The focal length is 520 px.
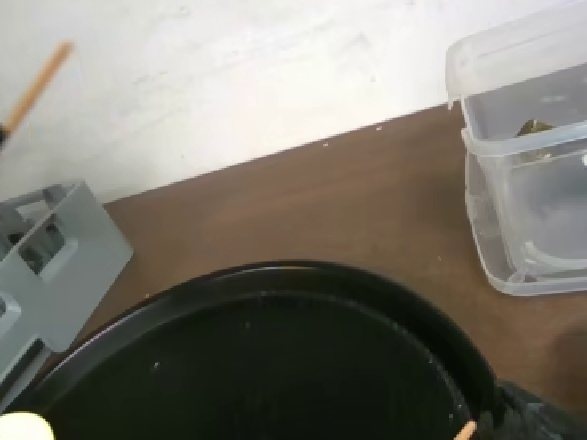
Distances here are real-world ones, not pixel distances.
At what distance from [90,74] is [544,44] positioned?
19.80 inches

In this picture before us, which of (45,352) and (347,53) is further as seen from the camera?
(347,53)

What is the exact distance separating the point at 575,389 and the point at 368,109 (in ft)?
1.324

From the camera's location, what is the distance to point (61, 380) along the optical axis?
405 mm

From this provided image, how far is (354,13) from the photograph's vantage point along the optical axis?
0.553 metres

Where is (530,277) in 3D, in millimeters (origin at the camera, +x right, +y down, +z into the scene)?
(140, 34, 329)

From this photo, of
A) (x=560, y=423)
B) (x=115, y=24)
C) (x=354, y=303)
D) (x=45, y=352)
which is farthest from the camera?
(x=115, y=24)

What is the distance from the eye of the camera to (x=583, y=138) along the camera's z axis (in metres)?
0.263

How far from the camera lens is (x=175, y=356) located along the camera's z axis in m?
0.393

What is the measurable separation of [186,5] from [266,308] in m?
0.366

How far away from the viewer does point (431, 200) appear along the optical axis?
0.451 metres

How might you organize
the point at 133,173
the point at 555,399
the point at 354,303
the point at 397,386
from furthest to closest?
the point at 133,173
the point at 354,303
the point at 397,386
the point at 555,399

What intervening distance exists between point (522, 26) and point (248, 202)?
0.307 m

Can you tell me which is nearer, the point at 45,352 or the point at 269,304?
the point at 269,304

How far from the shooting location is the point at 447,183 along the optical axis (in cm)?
46.3

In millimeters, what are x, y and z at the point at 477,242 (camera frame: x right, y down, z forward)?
(122, 15, 368)

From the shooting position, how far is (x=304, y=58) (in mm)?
588

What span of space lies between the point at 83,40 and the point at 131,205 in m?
0.225

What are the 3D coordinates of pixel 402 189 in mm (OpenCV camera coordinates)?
(95, -27, 481)

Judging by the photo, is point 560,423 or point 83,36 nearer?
point 560,423

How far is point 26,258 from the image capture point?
451mm

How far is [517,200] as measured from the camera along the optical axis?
0.300 m

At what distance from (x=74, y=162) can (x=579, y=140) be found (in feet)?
2.108
